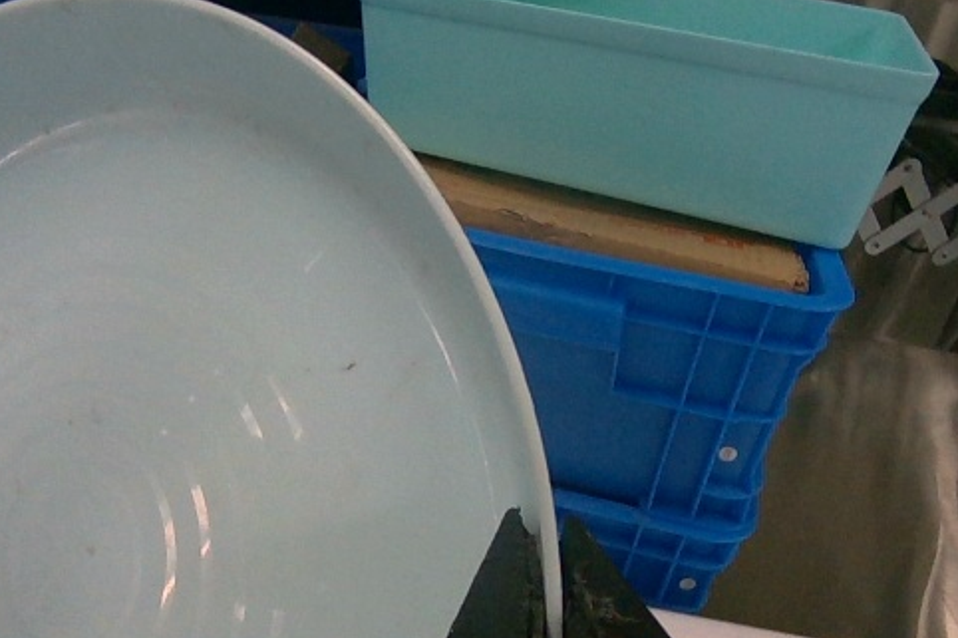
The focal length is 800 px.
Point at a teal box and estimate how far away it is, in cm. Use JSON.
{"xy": [734, 104], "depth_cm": 42.8}
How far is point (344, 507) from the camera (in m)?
0.116
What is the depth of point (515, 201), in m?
0.489
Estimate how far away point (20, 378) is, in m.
0.140
